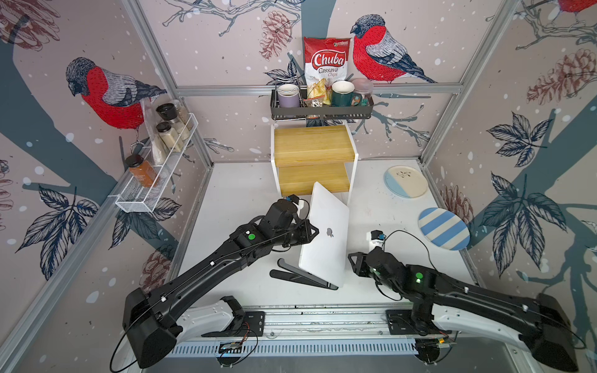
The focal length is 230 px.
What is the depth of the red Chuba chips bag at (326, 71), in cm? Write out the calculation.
Opposite edges: (304, 71), (348, 71)
Actual size: about 16.9 cm
Apparent size = 348 - 304 = 44 px
Depth = focal length * actual size / apparent size = 230 * 16.9 / 44 = 88.3 cm
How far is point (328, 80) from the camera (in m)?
0.854
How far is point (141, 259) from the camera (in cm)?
77.5
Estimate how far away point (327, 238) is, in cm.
76.1
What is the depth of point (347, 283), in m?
0.827
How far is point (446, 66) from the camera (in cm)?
90.8
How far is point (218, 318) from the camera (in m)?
0.585
